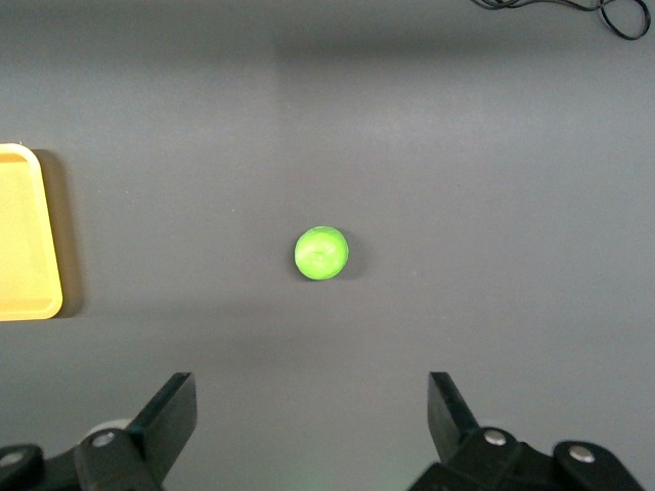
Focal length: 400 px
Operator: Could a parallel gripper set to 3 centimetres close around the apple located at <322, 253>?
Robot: No
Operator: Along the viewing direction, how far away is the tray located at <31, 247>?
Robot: 0.619 metres
